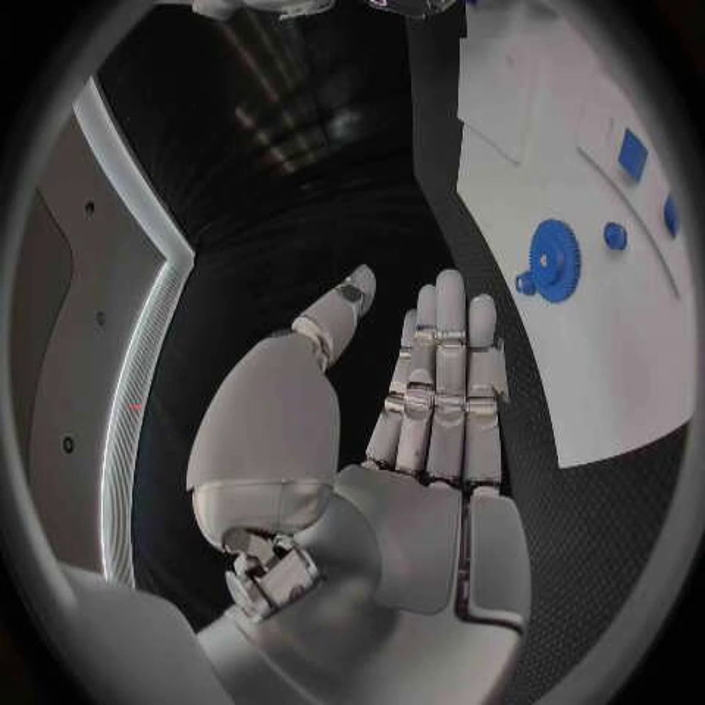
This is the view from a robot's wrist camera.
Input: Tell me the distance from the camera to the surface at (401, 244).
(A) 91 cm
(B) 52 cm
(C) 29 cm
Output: (A)
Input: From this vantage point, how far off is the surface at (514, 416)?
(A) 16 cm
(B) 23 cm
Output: (B)
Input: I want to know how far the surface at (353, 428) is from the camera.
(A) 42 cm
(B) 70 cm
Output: (B)
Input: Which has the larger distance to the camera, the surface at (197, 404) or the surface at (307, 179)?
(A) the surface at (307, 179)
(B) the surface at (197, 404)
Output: (A)
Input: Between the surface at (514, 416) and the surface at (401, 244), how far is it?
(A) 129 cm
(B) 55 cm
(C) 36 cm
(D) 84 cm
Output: (D)
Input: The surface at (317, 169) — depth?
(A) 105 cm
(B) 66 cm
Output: (A)
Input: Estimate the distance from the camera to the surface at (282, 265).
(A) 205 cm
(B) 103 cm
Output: (B)
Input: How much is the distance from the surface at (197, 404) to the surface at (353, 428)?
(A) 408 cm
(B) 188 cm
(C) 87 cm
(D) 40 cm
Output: (C)
